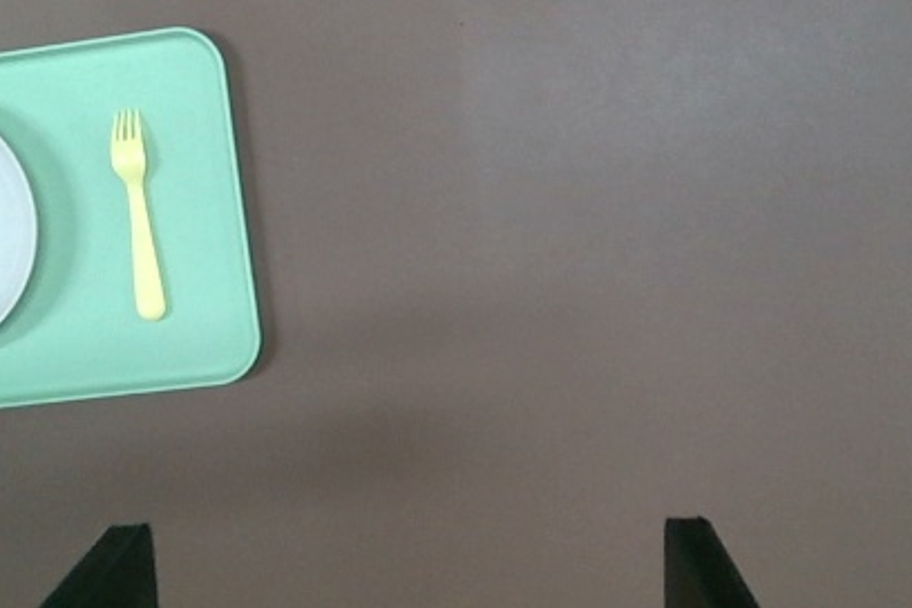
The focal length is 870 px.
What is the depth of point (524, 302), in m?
0.636
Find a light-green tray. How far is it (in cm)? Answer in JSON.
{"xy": [72, 343], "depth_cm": 65.9}
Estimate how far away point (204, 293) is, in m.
0.649
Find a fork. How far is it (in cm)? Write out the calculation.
Position in the image: (128, 135)
Endpoints: (122, 113), (149, 319)
Size in the image = sqrt((149 - 122)^2 + (319 - 113)^2) = 208 px
Physical size ≈ 15.6 cm
Depth = focal length * physical size / size in the image = 870 * 15.6 / 208 = 65.2 cm
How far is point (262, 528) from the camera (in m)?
0.662
